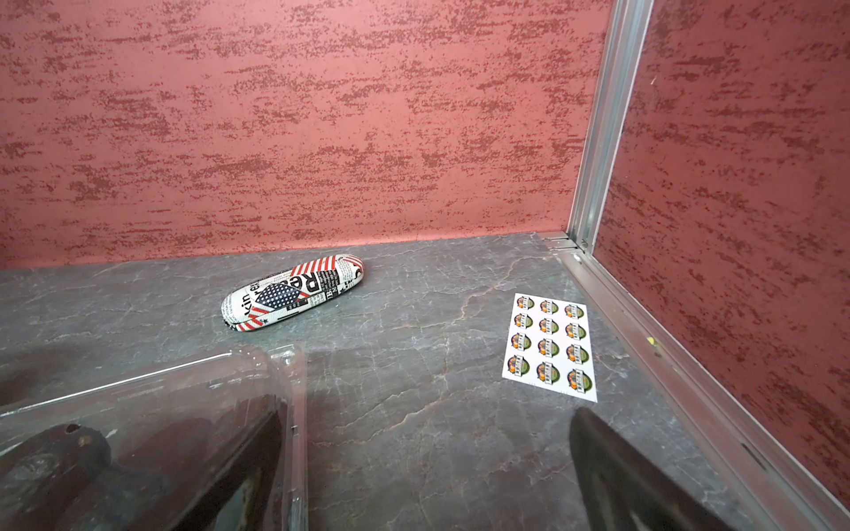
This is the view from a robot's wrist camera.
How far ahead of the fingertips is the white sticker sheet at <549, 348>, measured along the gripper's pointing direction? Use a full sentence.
The forward distance from the fingertips along the gripper's axis to the white sticker sheet at <549, 348> is 6.3 in.

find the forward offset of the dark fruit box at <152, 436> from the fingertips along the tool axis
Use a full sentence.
Projected onto the approach axis, the distance from the fingertips to the dark fruit box at <152, 436> comes to 3.5 in.

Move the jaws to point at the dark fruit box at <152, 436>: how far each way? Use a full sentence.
Aiming the tool tip at the dark fruit box at <152, 436> without moving forward requires 8.4 in left and 5.3 in down.

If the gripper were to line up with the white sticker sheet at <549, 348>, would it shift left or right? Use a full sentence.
Relative to my fingers, the white sticker sheet at <549, 348> is on my right.

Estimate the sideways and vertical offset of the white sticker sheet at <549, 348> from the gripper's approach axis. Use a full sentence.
The sideways and vertical offset from the gripper's axis to the white sticker sheet at <549, 348> is 4.9 in right and 4.4 in down.

